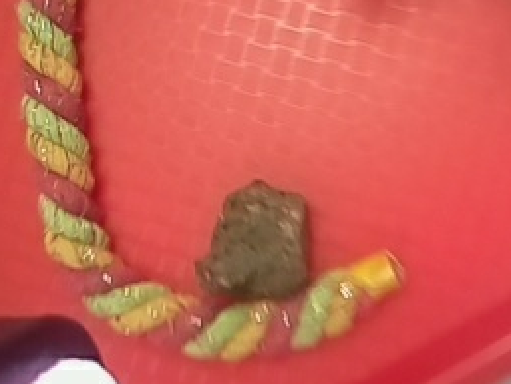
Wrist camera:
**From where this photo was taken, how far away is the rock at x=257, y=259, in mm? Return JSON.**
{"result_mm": 192}

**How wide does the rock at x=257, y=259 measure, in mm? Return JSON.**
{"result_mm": 29}

